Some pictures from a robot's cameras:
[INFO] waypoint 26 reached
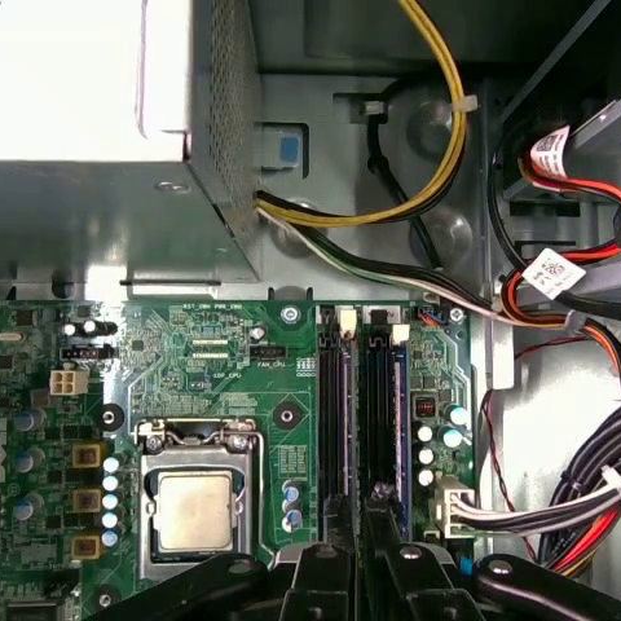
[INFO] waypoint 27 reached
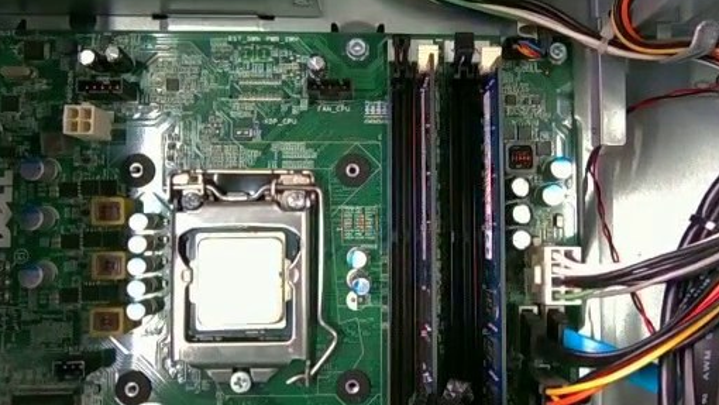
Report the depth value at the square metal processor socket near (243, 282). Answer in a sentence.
Relative to the camera, the square metal processor socket near (243, 282) sits at a depth of 18.8cm.

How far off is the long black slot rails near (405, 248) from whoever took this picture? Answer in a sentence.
The distance between the lens and the long black slot rails near (405, 248) is 19.4cm.

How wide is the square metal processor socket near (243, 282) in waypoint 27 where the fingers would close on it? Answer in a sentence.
A grasp on the square metal processor socket near (243, 282) in waypoint 27 requires a jaw opening of about 3.1cm.

